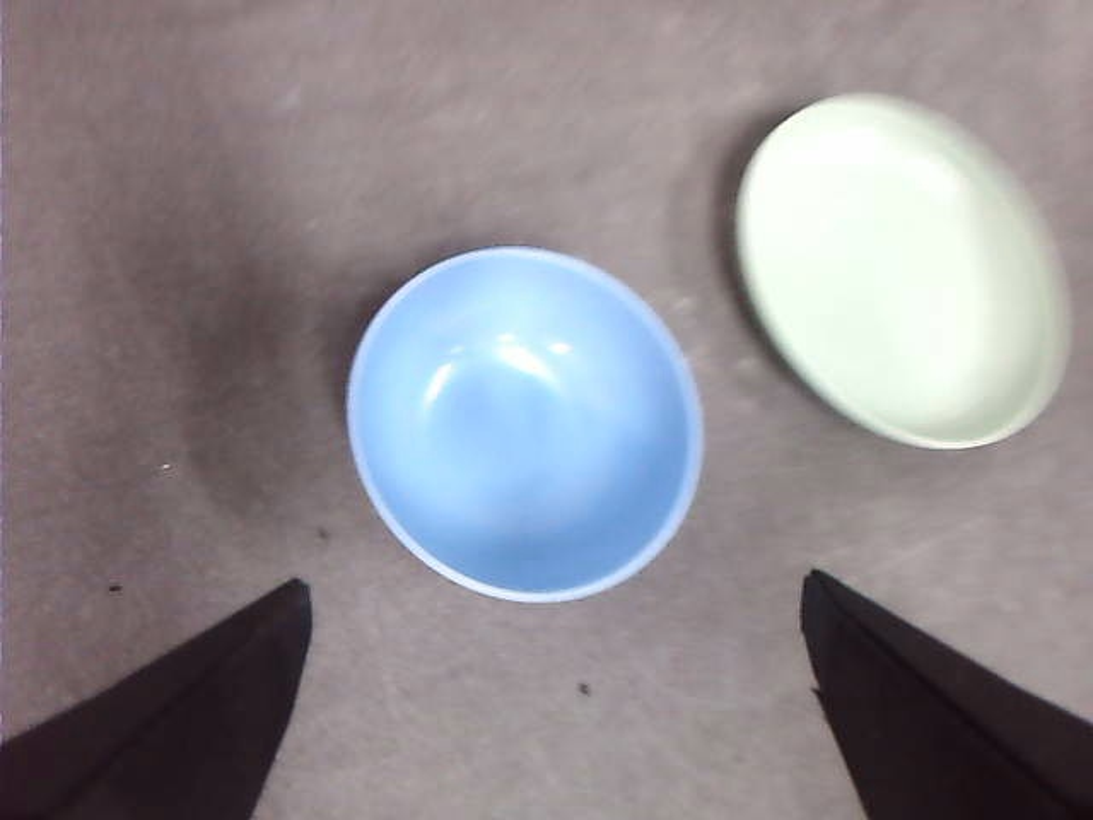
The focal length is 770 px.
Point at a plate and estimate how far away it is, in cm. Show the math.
Position in the image: (904, 270)
Opposite edges: (768, 137), (1040, 410)
Span in the image = √((1040 - 768)² + (410 - 137)²) = 385 px
True span ≈ 20.2 cm
Depth = focal length · true span / span in the image = 770 · 20.2 / 385 = 40.4 cm
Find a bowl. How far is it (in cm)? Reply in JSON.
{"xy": [525, 426], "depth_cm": 33.9}
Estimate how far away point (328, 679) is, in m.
0.295
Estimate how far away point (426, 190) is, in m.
0.361
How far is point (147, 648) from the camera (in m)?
0.279
